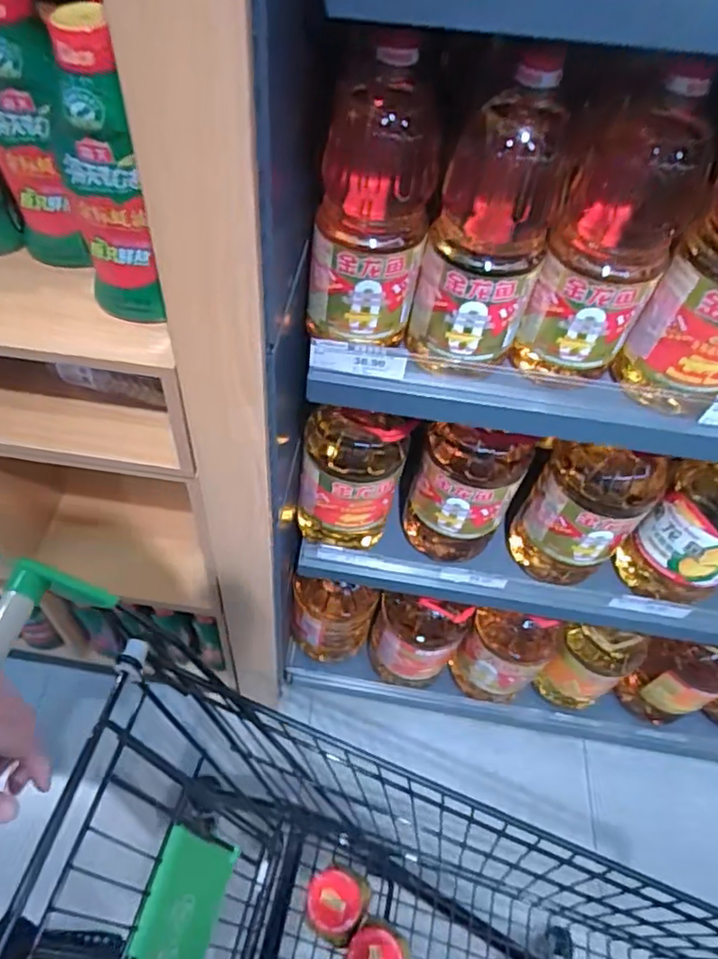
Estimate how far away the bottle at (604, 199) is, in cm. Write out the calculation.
Edge pixels: (699, 60), (542, 372)
Physical size ≈ 33.2 cm
Apparent size = √((699 − 542)² + (372 − 60)²) = 349 px
Focal length ≈ 610 px
Depth = focal length × physical size ÷ apparent size = 610 × 33.2 ÷ 349 = 58.0 cm
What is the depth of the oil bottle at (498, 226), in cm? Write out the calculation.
Edge pixels: (535, 48), (455, 365)
Physical size ≈ 30.6 cm
Apparent size = √((535 − 455)² + (365 − 48)²) = 327 px
Depth = focal length × physical size ÷ apparent size = 610 × 30.6 ÷ 327 = 57.1 cm
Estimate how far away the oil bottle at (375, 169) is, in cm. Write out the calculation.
Edge pixels: (397, 29), (359, 344)
Physical size ≈ 30.1 cm
Apparent size = √((397 − 359)² + (344 − 29)²) = 317 px
Depth = focal length × physical size ÷ apparent size = 610 × 30.1 ÷ 317 = 57.9 cm
